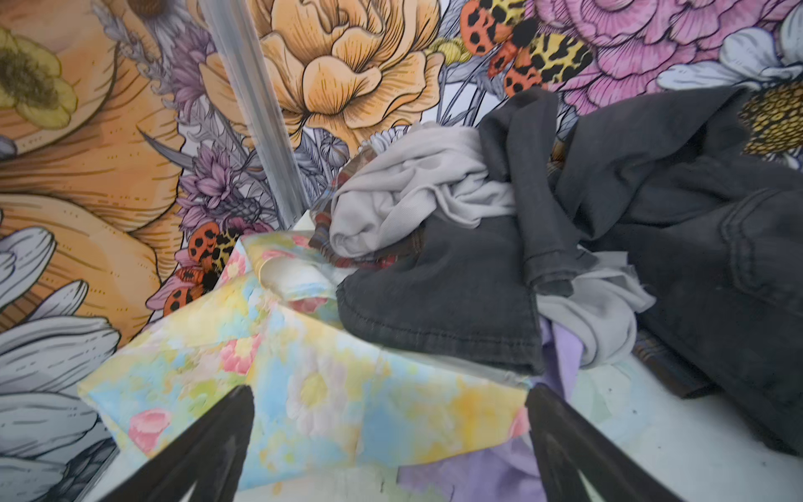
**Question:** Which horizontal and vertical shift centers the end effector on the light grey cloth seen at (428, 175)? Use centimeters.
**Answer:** Slide 3.3 cm right and 2.9 cm up.

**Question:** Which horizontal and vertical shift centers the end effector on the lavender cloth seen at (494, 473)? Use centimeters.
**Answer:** Slide 7.3 cm right and 13.4 cm down.

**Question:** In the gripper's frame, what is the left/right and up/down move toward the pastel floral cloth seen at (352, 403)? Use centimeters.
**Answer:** Move 2.3 cm left and 7.5 cm down.

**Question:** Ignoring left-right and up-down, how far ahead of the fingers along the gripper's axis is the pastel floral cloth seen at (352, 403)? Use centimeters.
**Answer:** Approx. 5.4 cm.

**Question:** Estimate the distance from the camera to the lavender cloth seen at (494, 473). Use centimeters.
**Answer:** Roughly 19.6 cm from the viewpoint.

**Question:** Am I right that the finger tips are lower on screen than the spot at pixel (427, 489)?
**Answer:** No.

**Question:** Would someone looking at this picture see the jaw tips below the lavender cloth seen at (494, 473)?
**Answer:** No.

